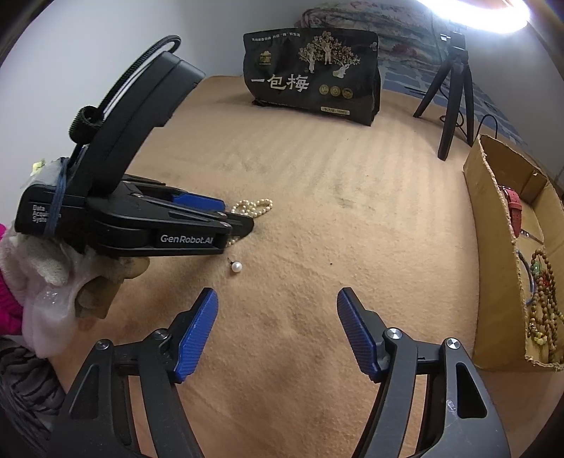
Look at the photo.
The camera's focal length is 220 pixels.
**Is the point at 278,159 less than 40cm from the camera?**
yes

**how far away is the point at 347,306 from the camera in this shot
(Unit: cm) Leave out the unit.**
10.0

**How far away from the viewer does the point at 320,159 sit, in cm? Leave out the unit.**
23.8

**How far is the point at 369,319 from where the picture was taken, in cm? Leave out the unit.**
8.3

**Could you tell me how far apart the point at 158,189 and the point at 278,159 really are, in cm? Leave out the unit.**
14.5

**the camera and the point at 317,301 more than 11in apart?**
no

